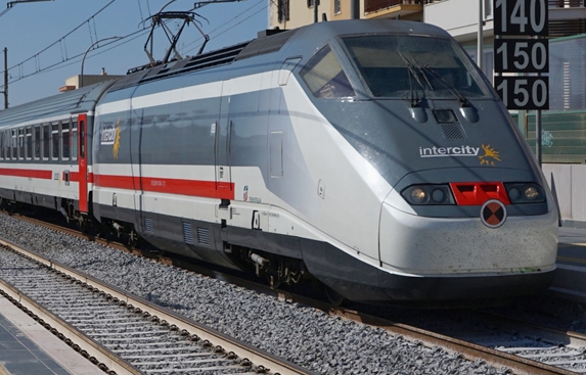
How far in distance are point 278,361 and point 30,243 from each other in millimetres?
13418

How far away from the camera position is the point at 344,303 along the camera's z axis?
11365 millimetres

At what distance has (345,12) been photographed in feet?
132

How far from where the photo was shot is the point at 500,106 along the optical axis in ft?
34.3

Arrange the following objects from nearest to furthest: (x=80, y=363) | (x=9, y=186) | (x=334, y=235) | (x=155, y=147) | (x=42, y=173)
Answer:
1. (x=80, y=363)
2. (x=334, y=235)
3. (x=155, y=147)
4. (x=42, y=173)
5. (x=9, y=186)

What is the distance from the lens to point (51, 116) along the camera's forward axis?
24205 mm

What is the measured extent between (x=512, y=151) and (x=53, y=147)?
16.0m

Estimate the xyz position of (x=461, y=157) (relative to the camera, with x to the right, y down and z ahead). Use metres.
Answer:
(1.59, -0.28, 9.57)

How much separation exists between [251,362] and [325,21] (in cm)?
425

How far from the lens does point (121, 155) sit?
18208 mm

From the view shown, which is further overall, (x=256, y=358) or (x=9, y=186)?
(x=9, y=186)

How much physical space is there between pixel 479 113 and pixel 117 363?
4274 millimetres

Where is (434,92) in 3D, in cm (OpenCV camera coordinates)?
(144, -97, 1030)

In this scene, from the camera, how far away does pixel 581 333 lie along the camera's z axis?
33.0 feet

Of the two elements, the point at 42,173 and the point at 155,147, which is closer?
the point at 155,147

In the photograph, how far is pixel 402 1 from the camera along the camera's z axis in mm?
34927

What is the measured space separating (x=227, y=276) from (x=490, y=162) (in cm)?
582

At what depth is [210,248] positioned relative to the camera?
13.5 m

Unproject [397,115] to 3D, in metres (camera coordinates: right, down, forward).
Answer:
(1.02, -0.70, 9.85)

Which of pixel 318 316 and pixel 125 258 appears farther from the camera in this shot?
pixel 125 258

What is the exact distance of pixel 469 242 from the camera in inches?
362

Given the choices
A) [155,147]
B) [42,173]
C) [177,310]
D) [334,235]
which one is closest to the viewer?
[334,235]

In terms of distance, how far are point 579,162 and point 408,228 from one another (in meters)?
10.3
